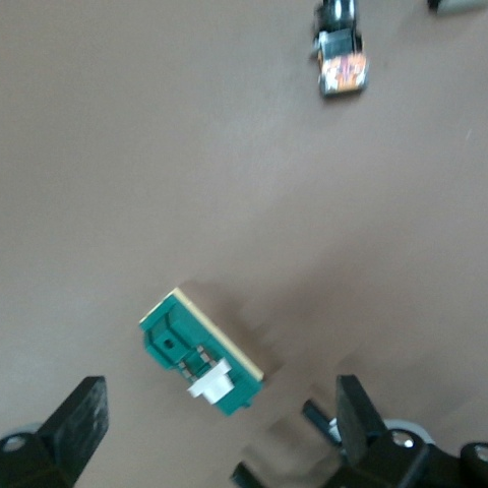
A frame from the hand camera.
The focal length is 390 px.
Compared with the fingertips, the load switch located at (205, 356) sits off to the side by 2.3 cm to the left.
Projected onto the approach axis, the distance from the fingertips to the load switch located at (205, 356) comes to 16.8 cm.
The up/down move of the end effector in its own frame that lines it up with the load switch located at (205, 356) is 5.5 cm down.
